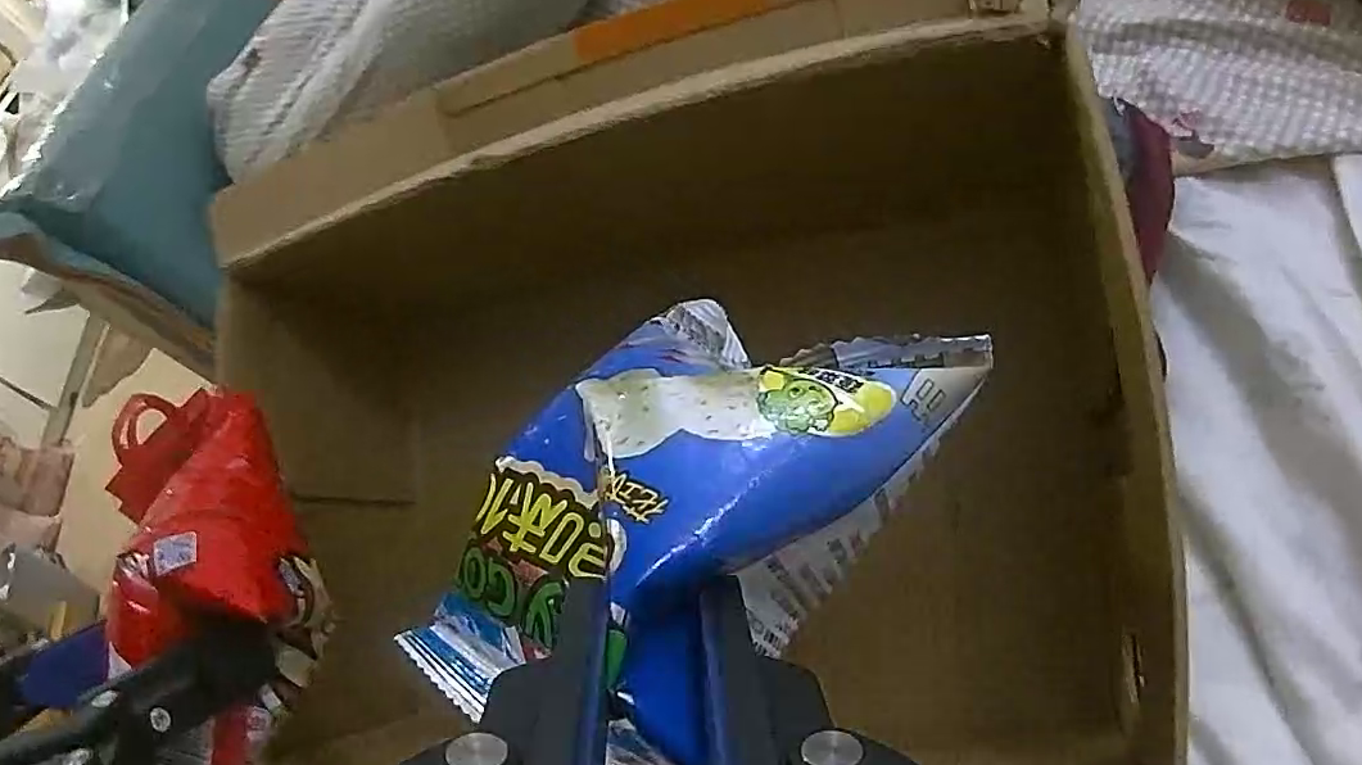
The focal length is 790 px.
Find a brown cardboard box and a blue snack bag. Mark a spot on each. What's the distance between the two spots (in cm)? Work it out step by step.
Brown cardboard box: pixel (903, 163), depth ≈ 21.5 cm
Blue snack bag: pixel (682, 465), depth ≈ 13.1 cm
Gap across the image ≈ 10.4 cm
Depth gap = 21.5 - 13.1 = 8.4 cm
Distance = √(gap across the image² + depth gap²) = √(10.4² + 8.4²) = 13.4 cm
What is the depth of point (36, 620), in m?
1.203
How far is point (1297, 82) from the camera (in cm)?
22.9
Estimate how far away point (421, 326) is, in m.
0.339
